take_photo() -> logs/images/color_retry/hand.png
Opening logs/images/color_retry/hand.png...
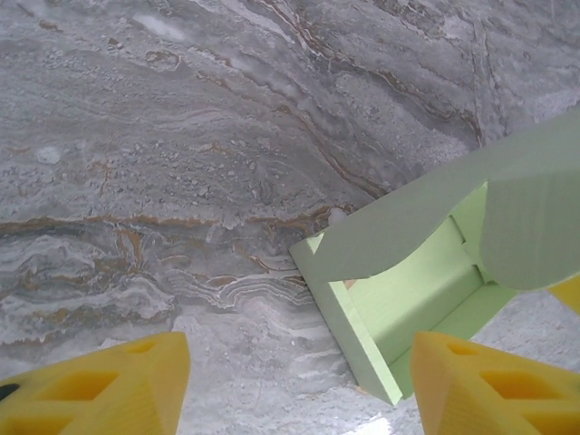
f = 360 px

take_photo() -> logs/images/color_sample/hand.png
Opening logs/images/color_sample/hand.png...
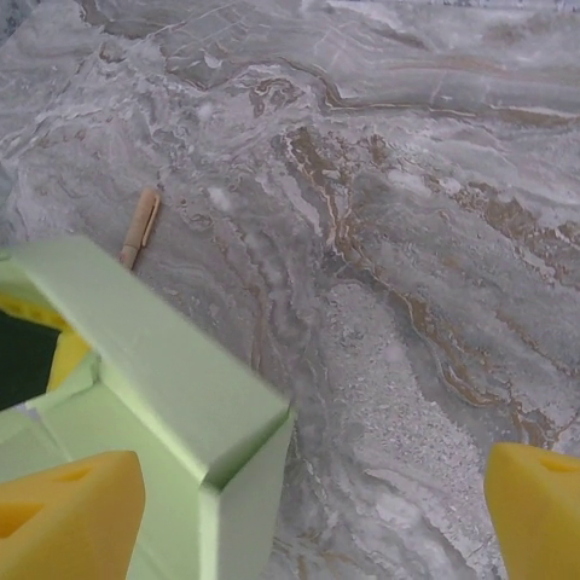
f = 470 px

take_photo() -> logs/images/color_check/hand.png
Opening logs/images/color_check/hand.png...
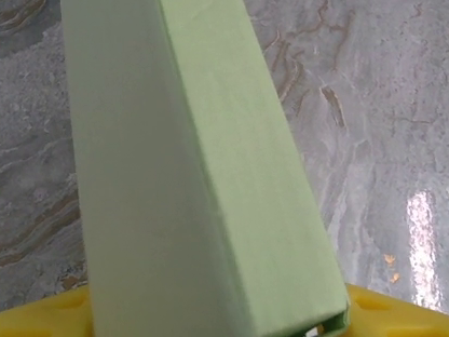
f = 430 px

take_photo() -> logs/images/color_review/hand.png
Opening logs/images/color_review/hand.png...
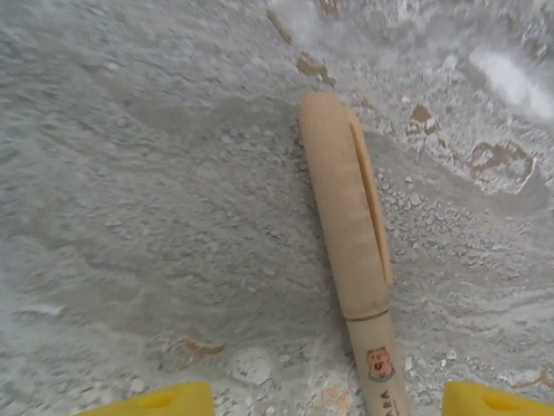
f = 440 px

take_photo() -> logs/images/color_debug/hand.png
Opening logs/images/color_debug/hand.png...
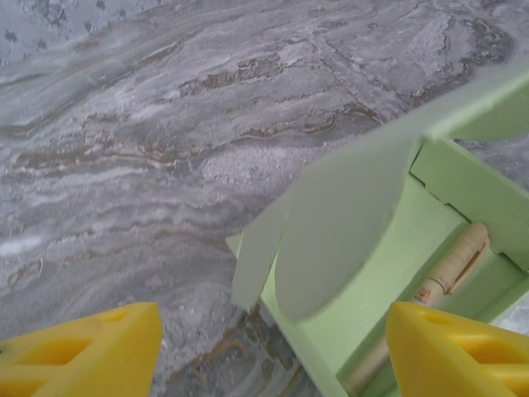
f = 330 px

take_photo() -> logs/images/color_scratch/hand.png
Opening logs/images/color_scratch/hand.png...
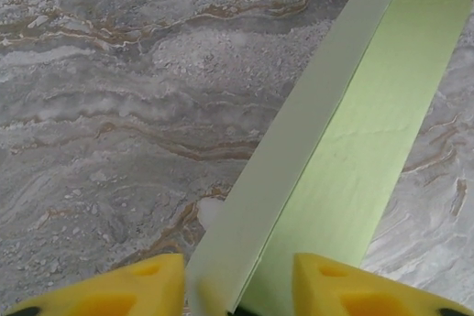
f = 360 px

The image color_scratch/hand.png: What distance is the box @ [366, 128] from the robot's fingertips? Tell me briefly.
6.7 centimeters away.
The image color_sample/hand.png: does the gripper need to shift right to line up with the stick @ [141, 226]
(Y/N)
N
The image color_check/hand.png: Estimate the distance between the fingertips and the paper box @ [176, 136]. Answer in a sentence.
The paper box @ [176, 136] is 4.3 centimeters away.
